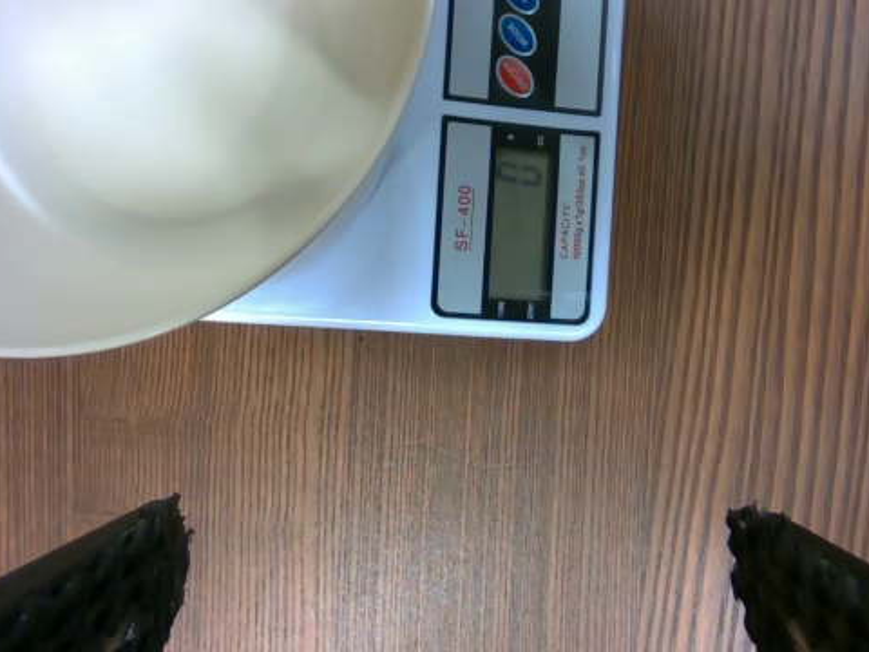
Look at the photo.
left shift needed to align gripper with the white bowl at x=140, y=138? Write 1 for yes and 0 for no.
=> 1
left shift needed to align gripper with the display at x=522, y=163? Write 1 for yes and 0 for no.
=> 0
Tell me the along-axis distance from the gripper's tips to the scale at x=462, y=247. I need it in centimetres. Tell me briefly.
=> The scale at x=462, y=247: 12.1 cm.
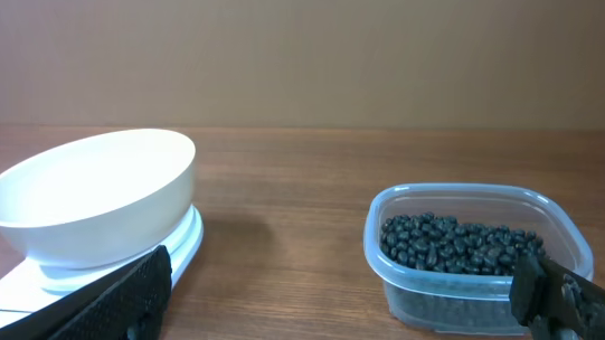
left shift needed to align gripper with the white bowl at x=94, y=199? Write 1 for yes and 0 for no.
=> 1
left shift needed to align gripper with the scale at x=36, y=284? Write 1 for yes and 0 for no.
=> 1
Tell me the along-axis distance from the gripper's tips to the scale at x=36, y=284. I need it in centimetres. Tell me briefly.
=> The scale at x=36, y=284: 15.7 cm.
